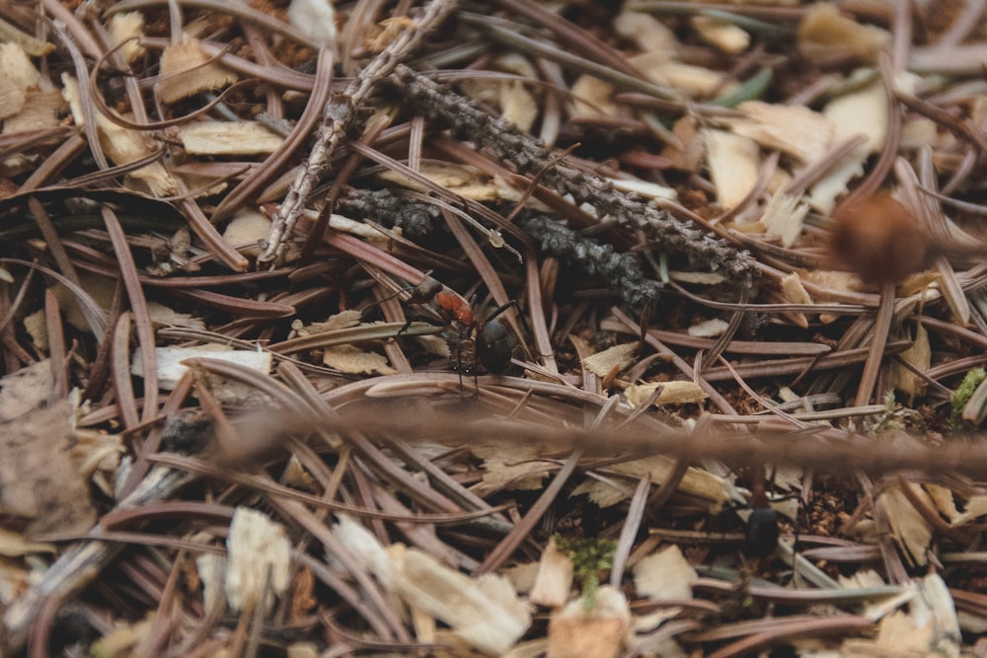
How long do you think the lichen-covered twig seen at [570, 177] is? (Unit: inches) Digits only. 1.2
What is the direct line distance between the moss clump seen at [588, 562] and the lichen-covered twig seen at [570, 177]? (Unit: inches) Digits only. 1.1
